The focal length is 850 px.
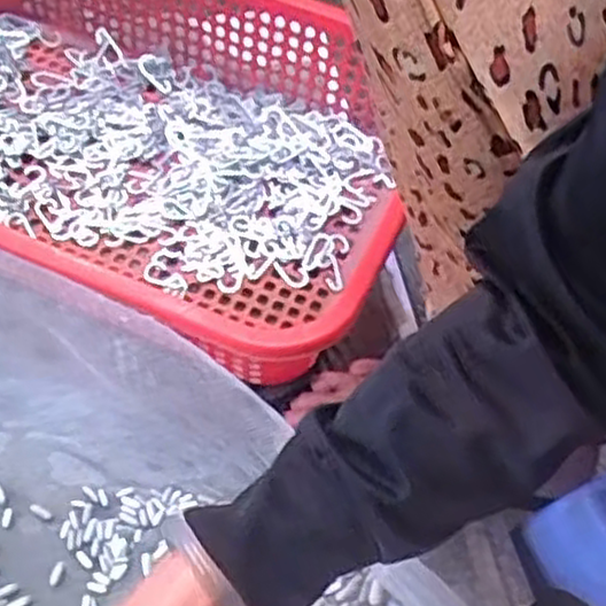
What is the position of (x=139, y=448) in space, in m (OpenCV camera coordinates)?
(-0.114, 0.101, 0.580)

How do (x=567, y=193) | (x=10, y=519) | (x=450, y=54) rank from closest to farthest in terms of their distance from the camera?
(x=567, y=193) → (x=450, y=54) → (x=10, y=519)

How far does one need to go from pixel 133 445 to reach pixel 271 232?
20.8cm

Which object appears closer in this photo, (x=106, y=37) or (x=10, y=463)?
(x=10, y=463)

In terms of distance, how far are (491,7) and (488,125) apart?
0.180 feet

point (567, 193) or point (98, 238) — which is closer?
point (567, 193)

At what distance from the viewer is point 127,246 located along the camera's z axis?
67.4 cm

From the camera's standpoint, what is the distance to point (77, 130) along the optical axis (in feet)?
2.38

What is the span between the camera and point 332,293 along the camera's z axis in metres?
0.67

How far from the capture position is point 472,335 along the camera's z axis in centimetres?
35.5

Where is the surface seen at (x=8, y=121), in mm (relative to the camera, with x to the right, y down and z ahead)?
(-251, -154, 726)

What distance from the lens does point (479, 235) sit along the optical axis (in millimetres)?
369

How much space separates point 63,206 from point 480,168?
0.41m

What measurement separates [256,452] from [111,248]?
0.22 metres

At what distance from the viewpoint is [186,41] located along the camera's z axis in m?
0.76

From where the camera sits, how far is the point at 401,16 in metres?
0.36

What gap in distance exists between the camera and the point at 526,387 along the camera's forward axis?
340 millimetres

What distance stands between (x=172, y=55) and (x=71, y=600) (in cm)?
47.5

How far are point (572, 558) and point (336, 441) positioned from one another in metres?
0.27

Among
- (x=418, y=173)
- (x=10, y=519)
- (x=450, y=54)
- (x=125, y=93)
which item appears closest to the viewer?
(x=450, y=54)

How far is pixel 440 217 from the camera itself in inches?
16.73

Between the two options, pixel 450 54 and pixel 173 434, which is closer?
pixel 450 54

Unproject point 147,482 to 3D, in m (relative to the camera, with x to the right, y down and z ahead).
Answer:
(-0.107, 0.124, 0.574)
